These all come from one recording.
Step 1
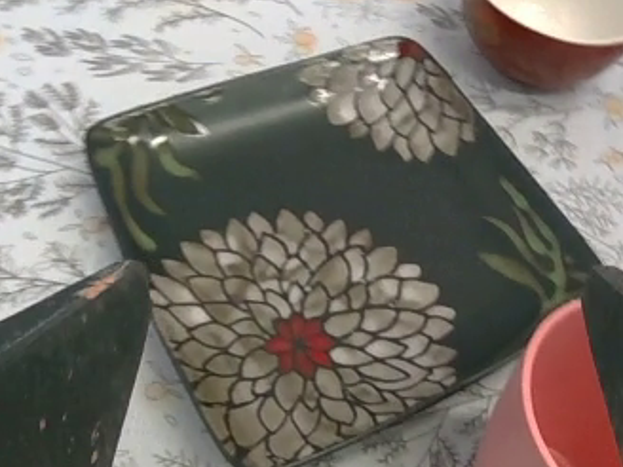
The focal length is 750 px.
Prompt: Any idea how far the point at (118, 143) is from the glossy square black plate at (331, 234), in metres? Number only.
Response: 0.109

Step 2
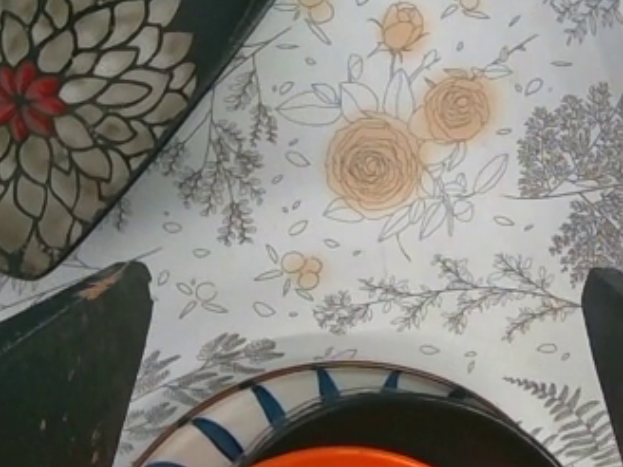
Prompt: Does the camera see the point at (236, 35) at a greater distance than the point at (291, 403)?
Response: No.

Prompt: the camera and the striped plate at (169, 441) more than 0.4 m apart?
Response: No.

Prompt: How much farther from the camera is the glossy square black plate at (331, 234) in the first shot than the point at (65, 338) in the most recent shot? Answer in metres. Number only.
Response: 0.245

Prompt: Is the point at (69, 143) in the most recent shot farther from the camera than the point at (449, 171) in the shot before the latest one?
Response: No.

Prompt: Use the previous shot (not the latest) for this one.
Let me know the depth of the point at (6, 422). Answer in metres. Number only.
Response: 0.099

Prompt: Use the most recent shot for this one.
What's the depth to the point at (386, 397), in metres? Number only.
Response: 0.276

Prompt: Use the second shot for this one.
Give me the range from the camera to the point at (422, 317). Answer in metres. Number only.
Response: 0.312

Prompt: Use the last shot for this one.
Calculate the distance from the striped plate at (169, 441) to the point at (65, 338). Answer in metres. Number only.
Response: 0.200

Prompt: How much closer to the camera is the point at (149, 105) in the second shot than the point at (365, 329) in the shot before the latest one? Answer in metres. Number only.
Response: 0.054

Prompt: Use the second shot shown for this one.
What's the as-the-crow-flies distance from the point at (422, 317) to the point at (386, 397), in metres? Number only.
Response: 0.048

